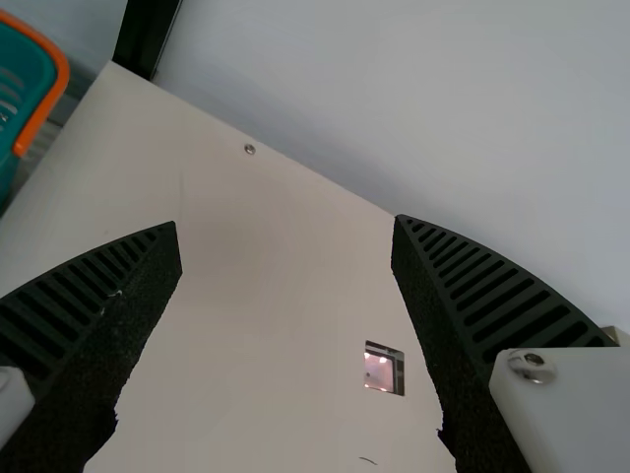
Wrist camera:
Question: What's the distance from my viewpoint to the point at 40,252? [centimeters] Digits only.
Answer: 29.1

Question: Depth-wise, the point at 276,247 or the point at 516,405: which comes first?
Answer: point at 516,405

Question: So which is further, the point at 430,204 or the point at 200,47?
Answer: point at 430,204

